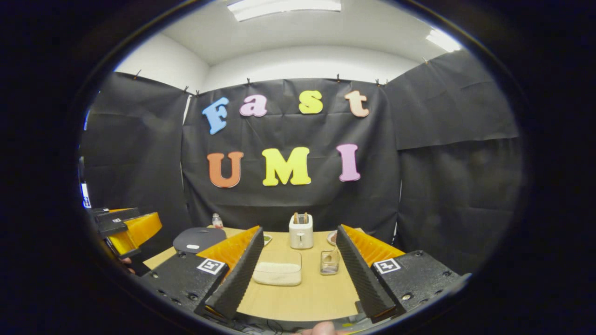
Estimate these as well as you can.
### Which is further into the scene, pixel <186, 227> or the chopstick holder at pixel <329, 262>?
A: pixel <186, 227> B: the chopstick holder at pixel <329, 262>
A

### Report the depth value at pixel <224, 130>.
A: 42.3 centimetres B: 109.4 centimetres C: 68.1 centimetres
B

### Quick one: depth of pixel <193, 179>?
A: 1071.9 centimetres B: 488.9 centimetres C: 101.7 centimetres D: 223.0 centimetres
C

